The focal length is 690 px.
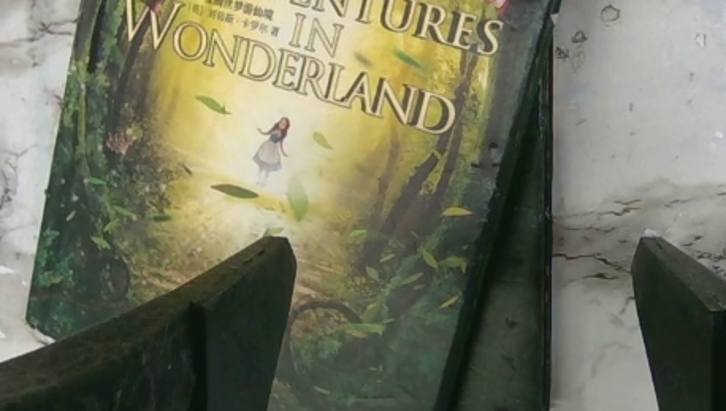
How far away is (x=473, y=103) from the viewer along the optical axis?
18.7 centimetres

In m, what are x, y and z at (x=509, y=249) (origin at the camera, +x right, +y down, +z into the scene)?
(0.044, 0.013, 0.203)

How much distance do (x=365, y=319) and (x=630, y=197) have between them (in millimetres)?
89

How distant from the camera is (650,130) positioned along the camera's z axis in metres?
0.20

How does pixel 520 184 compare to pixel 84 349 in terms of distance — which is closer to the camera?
pixel 84 349

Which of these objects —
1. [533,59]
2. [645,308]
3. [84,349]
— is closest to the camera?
[84,349]

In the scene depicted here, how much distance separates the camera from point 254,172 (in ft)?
0.72

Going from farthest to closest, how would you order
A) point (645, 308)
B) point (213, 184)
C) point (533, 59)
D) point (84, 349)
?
point (213, 184) → point (533, 59) → point (645, 308) → point (84, 349)

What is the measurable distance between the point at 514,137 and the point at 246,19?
0.292 ft

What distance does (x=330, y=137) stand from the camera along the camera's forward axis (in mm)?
207

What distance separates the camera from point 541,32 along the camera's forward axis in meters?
0.18

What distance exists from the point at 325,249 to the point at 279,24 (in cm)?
6.8

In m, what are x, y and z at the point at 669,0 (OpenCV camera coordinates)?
(0.092, -0.062, 0.192)

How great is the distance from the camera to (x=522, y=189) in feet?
0.65

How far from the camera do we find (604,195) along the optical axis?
0.21m

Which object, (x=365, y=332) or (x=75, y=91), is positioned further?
(x=75, y=91)

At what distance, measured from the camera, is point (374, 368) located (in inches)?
8.26

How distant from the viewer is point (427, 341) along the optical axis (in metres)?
0.20

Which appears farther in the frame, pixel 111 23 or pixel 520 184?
pixel 111 23

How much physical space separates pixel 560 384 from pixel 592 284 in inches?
1.40

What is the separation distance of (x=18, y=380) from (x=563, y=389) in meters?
0.18

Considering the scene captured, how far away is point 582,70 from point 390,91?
0.06 meters

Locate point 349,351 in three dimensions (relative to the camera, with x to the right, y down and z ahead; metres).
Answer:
(-0.003, 0.043, 0.213)
